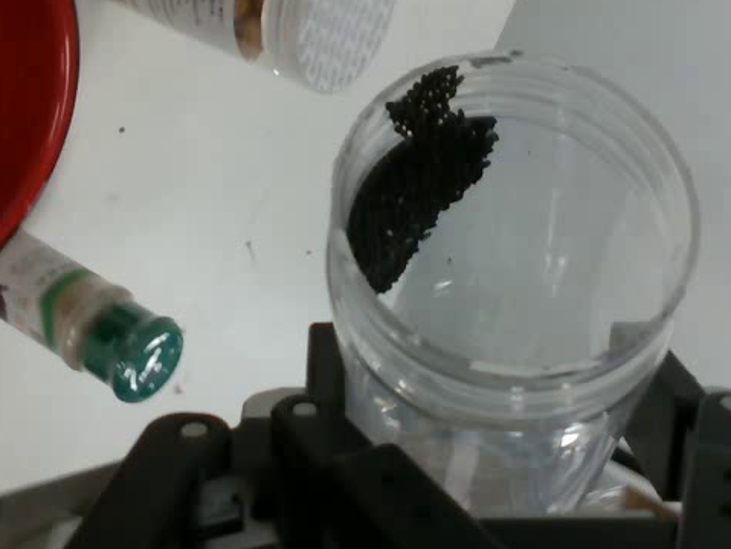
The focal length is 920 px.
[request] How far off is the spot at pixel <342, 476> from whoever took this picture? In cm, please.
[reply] 12
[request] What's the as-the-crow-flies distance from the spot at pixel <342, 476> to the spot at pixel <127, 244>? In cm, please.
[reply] 39
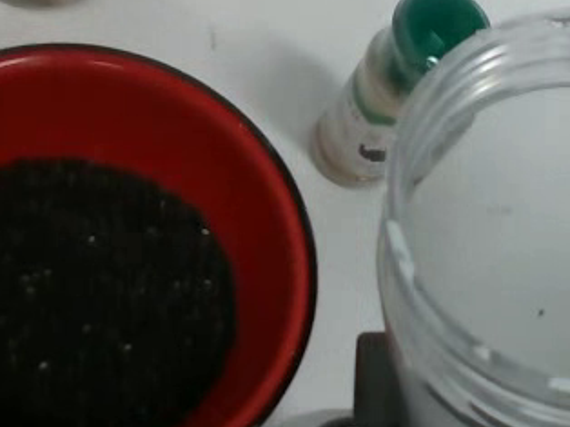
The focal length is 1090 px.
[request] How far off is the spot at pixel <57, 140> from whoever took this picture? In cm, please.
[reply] 41
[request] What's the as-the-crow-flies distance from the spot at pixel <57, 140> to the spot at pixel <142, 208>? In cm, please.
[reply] 4
